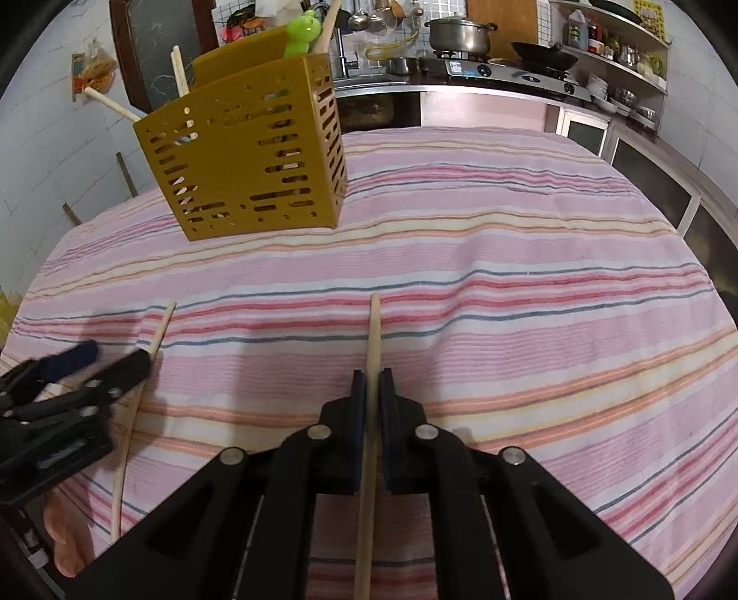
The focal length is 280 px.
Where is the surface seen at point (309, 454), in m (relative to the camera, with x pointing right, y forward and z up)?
(-0.016, 0.067, -0.040)

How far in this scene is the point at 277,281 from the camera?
0.559 feet

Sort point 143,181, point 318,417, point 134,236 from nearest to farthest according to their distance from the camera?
point 318,417, point 134,236, point 143,181

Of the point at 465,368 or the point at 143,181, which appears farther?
the point at 143,181

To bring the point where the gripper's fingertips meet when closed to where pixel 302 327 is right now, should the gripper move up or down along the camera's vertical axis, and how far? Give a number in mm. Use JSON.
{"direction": "up", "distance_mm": 24}

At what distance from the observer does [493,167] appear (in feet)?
0.79

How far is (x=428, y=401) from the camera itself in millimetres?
114

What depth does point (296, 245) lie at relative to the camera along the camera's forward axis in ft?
0.63

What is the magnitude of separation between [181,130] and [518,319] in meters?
0.25

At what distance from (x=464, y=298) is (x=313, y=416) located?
0.10 m

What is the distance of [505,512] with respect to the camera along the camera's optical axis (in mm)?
49

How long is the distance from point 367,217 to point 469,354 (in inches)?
5.01

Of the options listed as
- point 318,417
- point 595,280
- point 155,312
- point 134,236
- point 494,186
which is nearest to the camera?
point 318,417

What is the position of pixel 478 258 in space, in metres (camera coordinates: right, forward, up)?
(0.066, 0.163, 0.027)

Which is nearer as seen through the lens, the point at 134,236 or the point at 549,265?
the point at 549,265

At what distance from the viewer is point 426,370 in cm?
12.4

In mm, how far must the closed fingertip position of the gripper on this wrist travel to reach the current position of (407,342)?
25

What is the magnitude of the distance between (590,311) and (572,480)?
3.76 inches

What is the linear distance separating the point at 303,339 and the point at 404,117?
3.228 ft

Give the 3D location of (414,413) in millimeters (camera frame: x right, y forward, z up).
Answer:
(15, 89, -37)

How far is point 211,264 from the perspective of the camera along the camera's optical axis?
0.19 m

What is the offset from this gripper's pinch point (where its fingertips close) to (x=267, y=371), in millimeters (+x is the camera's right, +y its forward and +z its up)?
(-52, 3, 2)

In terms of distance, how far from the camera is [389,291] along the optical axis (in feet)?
0.51

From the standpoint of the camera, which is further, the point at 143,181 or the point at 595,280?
the point at 143,181

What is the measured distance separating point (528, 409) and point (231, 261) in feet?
0.68

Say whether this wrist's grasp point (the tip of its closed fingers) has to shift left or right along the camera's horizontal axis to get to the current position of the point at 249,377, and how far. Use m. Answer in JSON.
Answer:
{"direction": "left", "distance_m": 0.062}

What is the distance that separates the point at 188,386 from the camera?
130mm
